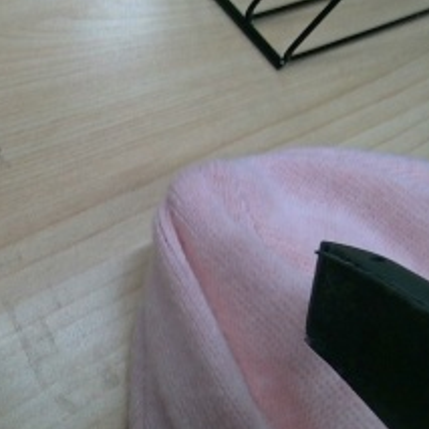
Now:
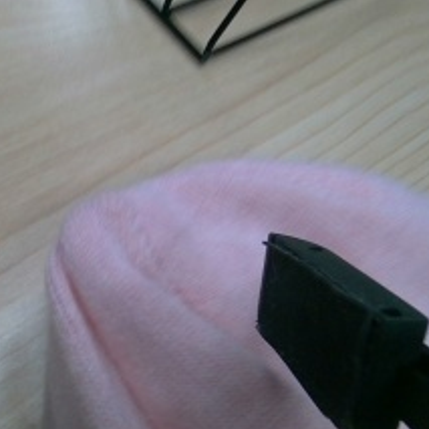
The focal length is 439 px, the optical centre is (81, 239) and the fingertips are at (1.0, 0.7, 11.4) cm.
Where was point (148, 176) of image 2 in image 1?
[243, 155]
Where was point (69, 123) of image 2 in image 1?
[155, 110]
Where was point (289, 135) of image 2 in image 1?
[361, 139]
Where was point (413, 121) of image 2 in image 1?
out of view
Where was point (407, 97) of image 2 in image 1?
out of view
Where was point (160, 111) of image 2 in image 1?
[239, 107]
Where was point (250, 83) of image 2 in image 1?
[325, 90]
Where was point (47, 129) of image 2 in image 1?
[134, 114]
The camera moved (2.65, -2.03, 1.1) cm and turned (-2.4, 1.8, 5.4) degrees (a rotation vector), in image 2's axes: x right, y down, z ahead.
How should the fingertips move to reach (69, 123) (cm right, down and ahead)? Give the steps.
In image 1: (155, 110)
Lens distortion: small
With the camera's turn undone = (155, 110) rotated by (2.4, -1.8, -5.4) degrees = (128, 85)
Disparity in x = 128 - 69 = 59 px
Pixels from centre = 128 - 81 = 47 px
Depth = (focal length · move right - pixels from centre · move ahead) / disparity = (439 · 2.65 - 47 · 1.1) / 59 = (1163.35 - 51.7) / 59 = 1111.65 / 59 = 18.8 cm
Right of the camera = (x - centre x) · depth / focal length = (69 - 81) · 18.8 / 439 = -0.5 cm
Down from the camera = (y - centre y) · depth / focal length = (123 - 239) · 18.8 / 439 = -5.0 cm
From the fingertips = (right, down, depth) - fingertips = (-0.5, -5.0, 18.8) - (1.0, 0.7, 11.4) = (-1.5, -5.7, 7.4) cm
Between the fingers? no
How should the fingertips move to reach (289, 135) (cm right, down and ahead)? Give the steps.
In image 1: (361, 139)
Lens distortion: small
With the camera's turn undone = (361, 139) rotated by (2.4, -1.8, -5.4) degrees = (334, 96)
Disparity in x = 334 - 289 = 45 px
Pixels from centre = 334 - 81 = 253 px
Depth = (focal length · move right - pixels from centre · move ahead) / disparity = (439 · 2.65 - 253 · 1.1) / 45 = (1163.35 - 278.3) / 45 = 885.05 / 45 = 19.7 cm
Right of the camera = (x - centre x) · depth / focal length = (289 - 81) · 19.7 / 439 = 9.3 cm
Down from the camera = (y - centre y) · depth / focal length = (135 - 239) · 19.7 / 439 = -4.7 cm
From the fingertips = (right, down, depth) - fingertips = (9.3, -4.7, 19.7) - (1.0, 0.7, 11.4) = (8.3, -5.4, 8.3) cm
Between the fingers? no
